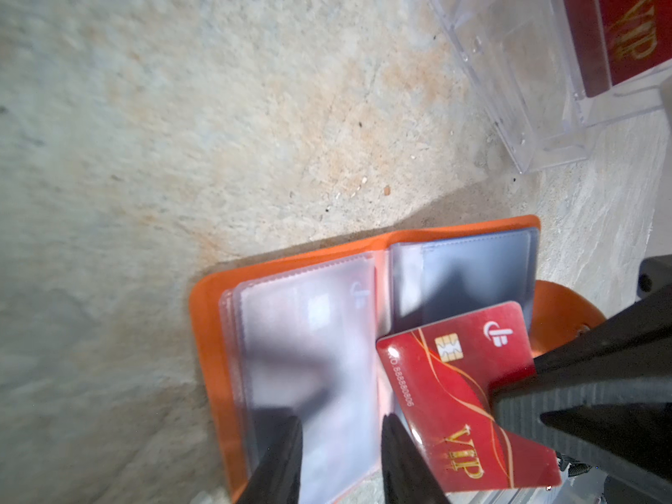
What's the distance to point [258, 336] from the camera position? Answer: I'd say 8.1 centimetres.
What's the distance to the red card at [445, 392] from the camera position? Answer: I'd say 11.1 centimetres.
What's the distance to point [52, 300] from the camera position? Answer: I'd say 6.0 centimetres.
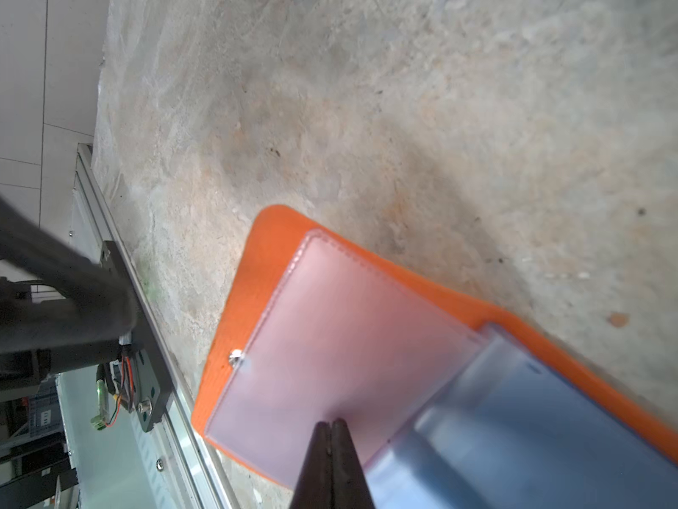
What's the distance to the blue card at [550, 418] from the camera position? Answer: I'd say 7.3 centimetres.
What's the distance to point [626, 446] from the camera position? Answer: I'd say 6.7 centimetres.
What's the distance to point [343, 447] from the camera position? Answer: I'd say 7.6 centimetres.
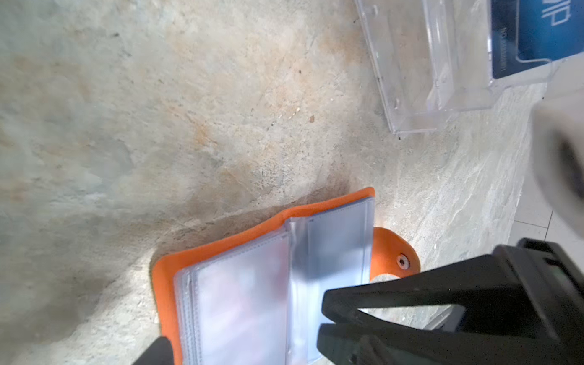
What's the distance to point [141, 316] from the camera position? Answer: I'd say 11.1 centimetres.
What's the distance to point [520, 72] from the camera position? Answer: I'd say 19.7 centimetres.
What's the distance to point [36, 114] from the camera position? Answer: I'd say 7.8 centimetres.
